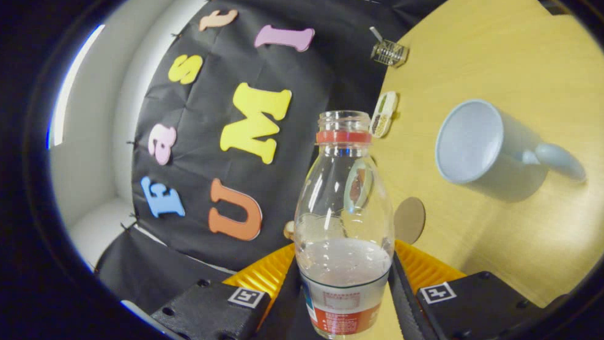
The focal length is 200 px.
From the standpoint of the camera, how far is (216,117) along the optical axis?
0.826 metres

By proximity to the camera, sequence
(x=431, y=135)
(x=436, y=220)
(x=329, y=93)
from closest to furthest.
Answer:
1. (x=436, y=220)
2. (x=431, y=135)
3. (x=329, y=93)

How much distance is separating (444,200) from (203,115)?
0.976 m

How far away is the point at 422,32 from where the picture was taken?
1.157 ft

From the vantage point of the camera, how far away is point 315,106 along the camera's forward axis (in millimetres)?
785

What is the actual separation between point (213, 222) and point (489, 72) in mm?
1111

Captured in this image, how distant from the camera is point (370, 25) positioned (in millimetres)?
691

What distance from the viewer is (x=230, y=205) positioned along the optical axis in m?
0.865

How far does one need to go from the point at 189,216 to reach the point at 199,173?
276 mm

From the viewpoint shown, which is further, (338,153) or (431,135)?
(431,135)

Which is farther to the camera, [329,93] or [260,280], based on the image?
[329,93]

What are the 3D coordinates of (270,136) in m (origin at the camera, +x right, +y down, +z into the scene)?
(-0.137, -0.159, 0.819)

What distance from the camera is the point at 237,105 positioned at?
2.671 feet

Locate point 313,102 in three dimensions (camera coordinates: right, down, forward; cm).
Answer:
(3.9, -32.4, 78.3)

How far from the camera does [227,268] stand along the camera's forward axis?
896mm

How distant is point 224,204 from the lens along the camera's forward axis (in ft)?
2.845

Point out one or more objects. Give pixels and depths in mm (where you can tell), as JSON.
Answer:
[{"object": "wooden table", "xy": [524, 59]}, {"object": "clear plastic bottle", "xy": [344, 199]}, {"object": "small flat packet", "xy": [383, 114], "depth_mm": 531}, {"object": "round brown coaster", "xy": [411, 218], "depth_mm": 288}, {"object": "pale blue-grey cup", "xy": [481, 144]}]

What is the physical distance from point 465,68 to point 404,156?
9.80 inches
